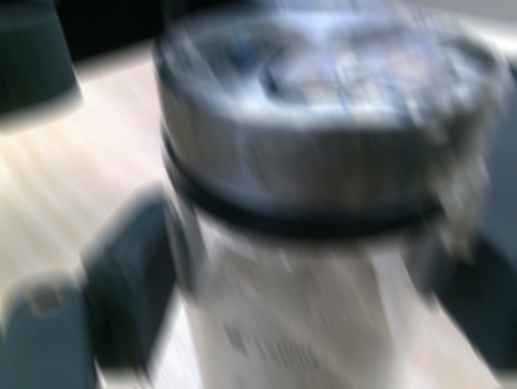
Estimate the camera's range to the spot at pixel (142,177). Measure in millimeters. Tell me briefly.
Maybe 231 millimeters.
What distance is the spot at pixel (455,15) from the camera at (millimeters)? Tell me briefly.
Roughly 1454 millimeters from the viewpoint.
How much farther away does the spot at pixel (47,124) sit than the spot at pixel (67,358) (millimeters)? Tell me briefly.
228 millimeters more distance.
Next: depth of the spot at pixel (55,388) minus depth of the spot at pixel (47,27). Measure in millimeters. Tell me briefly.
Approximately -47 millimeters.
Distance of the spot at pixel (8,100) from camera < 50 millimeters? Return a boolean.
false
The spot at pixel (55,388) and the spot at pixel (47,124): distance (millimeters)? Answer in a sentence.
It's about 272 millimeters.
